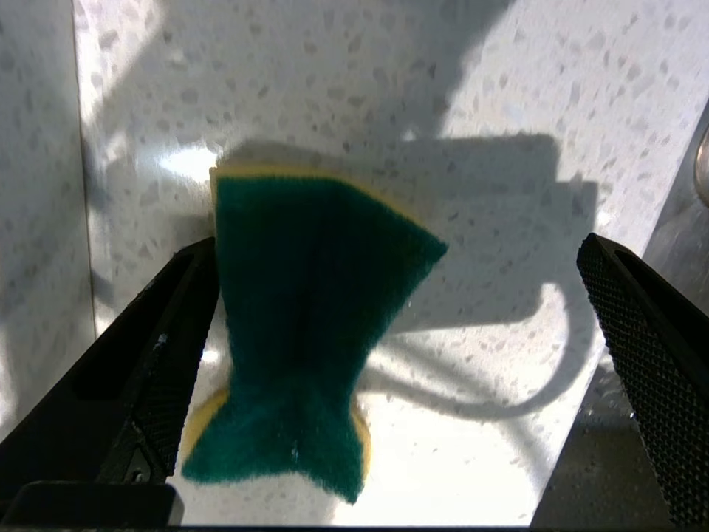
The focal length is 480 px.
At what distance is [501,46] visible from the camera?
0.109 m

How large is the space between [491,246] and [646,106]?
5.1 cm

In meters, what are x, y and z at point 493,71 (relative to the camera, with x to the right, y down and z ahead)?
(0.033, -0.045, 0.111)

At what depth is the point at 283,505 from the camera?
0.155 metres

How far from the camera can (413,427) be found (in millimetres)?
151

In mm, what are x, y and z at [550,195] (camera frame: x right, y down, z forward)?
(51, -18, 124)

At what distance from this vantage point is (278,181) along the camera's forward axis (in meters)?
0.114

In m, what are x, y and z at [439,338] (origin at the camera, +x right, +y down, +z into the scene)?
(0.025, 0.021, 0.138)

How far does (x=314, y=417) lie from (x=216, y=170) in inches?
2.72

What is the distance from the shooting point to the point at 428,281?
0.130m

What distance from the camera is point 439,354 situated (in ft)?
0.461

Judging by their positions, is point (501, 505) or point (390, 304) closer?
point (390, 304)

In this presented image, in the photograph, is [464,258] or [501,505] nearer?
[464,258]

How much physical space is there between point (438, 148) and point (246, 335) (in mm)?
67

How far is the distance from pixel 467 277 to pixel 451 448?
64 millimetres

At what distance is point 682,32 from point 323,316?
10.8 centimetres

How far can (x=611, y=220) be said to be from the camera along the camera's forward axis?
13.0 centimetres

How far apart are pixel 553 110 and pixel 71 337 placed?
0.434 ft

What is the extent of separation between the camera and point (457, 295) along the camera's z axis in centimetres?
13.3

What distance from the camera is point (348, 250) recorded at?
0.115 metres

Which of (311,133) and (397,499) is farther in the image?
(397,499)
